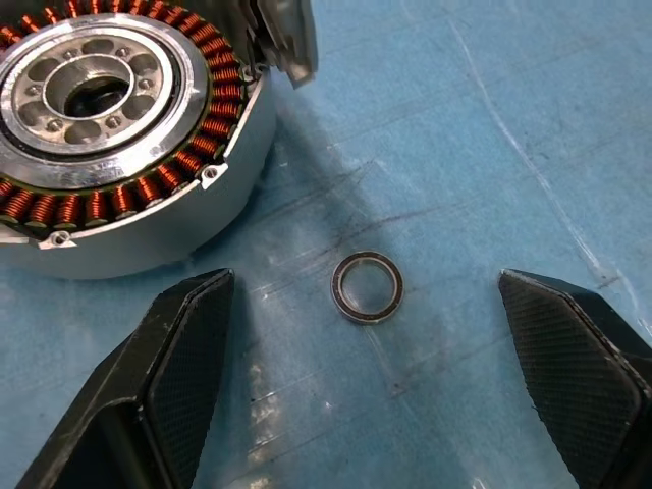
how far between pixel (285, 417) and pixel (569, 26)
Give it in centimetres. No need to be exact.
Roughly 18 cm.
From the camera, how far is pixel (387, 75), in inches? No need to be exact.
Roughly 6 in from the viewpoint.
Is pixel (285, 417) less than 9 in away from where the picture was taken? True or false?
true
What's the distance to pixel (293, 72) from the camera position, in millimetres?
Close to 84 mm.
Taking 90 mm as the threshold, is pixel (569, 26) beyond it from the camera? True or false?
true
